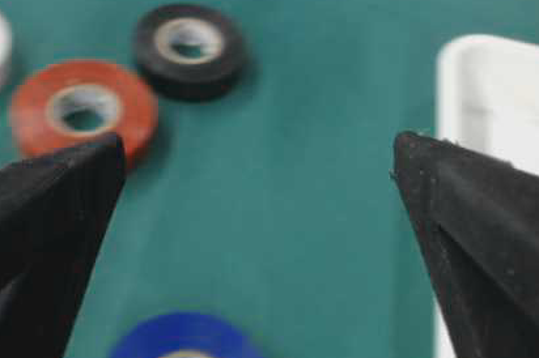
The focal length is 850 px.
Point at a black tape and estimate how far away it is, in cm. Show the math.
Position in the image: (189, 80)
Edge pixels: (134, 52), (245, 52)
Span in the image = 245 − 134 = 111 px
Actual span ≈ 6.3 cm
Distance = focal length × actual span ÷ span in the image = 850 × 6.3 ÷ 111 = 48.2 cm
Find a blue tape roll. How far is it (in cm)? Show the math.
Position in the image: (172, 344)
Edge pixels: (110, 355), (258, 353)
Span in the image = √((258 − 110)² + (355 − 353)²) = 148 px
Actual span ≈ 6.3 cm
Distance = focal length × actual span ÷ span in the image = 850 × 6.3 ÷ 148 = 36.2 cm
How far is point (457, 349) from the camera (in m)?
0.125
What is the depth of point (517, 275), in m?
0.098
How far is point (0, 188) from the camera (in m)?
0.113
